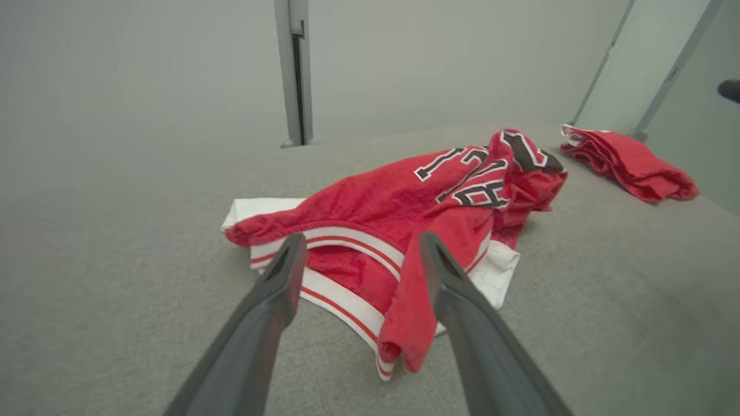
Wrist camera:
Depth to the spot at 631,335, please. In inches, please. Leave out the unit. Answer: 8.7
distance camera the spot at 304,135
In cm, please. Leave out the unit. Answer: 73.9
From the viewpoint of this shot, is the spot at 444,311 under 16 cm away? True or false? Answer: true
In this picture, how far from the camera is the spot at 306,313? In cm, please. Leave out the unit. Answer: 20.7
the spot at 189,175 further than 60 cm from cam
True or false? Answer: false
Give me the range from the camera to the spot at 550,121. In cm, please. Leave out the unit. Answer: 108.1
